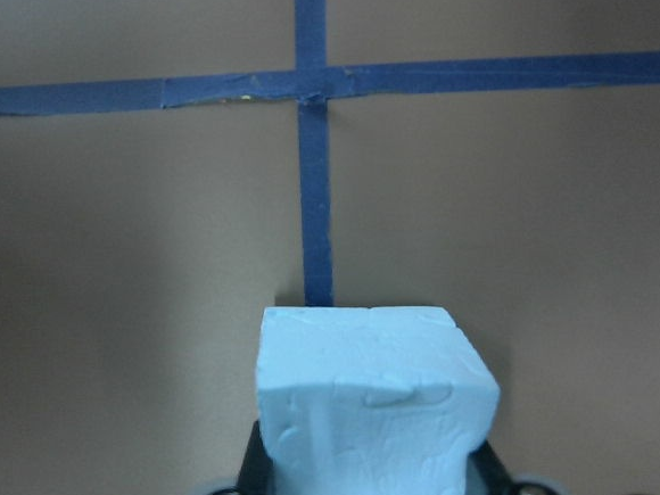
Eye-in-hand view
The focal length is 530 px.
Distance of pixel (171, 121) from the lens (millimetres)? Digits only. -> 179
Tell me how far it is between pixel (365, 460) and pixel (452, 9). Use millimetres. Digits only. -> 138
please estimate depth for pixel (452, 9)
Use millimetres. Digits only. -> 171
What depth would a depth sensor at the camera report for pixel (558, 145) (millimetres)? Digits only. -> 175
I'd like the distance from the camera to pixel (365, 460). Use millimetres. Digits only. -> 127
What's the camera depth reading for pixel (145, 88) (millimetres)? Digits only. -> 178
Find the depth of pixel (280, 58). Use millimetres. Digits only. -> 175
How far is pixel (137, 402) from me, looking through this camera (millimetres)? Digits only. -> 194
